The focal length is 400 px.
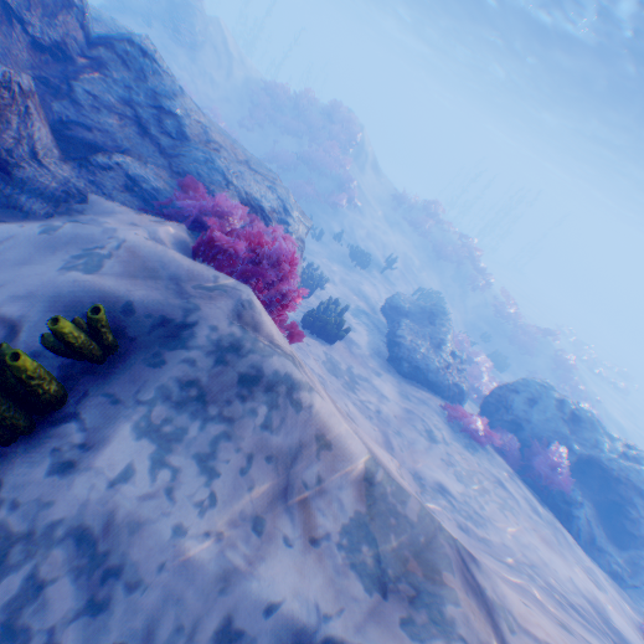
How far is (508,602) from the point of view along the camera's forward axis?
148 inches

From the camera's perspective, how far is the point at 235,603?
8.32 feet

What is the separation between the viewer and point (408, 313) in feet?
46.4

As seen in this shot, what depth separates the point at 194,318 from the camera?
10.7 ft

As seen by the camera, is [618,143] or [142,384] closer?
[142,384]

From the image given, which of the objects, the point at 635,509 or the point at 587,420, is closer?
the point at 635,509

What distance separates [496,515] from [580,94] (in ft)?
92.0

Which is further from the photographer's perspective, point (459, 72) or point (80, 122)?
point (459, 72)

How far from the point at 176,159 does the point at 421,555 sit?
6.61 m

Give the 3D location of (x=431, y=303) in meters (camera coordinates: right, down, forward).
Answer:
(3.85, -0.67, 14.35)

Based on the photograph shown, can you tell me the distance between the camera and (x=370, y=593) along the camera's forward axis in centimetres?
291

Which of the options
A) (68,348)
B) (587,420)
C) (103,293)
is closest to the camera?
(68,348)

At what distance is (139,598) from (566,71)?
3027 cm

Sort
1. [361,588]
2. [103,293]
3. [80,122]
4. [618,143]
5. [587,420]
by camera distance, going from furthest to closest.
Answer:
[618,143], [587,420], [80,122], [103,293], [361,588]

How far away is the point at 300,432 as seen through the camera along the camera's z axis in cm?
324

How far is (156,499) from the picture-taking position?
2.58m

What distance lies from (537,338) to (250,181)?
69.4ft

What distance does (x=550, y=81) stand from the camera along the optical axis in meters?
26.3

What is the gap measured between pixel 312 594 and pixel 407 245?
21028mm

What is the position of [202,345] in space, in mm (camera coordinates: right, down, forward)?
(-959, 188, 3135)

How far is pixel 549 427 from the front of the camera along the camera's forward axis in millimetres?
10883

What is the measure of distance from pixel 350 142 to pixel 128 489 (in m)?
24.3

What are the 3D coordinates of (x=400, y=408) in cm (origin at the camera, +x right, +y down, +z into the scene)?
(172, 193, 897)
